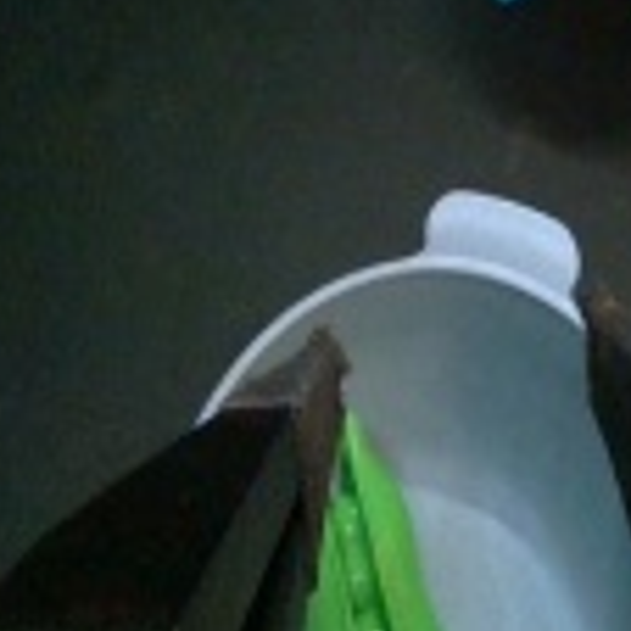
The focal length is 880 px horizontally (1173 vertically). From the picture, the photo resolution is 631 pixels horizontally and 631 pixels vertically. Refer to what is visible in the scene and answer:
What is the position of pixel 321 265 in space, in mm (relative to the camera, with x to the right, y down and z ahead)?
(2, -13, 292)

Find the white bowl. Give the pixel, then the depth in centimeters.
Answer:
(488, 589), 23.9 centimeters

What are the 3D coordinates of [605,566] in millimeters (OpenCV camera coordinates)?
(75, 49, 223)

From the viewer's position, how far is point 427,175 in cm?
30.3

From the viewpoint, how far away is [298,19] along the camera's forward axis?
1.102 ft

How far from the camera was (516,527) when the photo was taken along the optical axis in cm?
24.4

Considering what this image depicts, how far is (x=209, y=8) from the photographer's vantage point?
1.120ft

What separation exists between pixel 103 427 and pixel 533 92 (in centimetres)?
17.1

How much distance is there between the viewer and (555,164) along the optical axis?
301mm

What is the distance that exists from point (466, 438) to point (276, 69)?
0.138 metres

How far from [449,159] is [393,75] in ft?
0.117

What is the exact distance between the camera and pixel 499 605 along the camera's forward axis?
23.7 cm

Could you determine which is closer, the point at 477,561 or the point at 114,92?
the point at 477,561

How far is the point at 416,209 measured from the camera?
298 mm

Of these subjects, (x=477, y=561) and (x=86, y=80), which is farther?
(x=86, y=80)

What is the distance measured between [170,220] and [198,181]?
14 millimetres

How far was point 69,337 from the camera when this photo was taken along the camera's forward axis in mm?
289
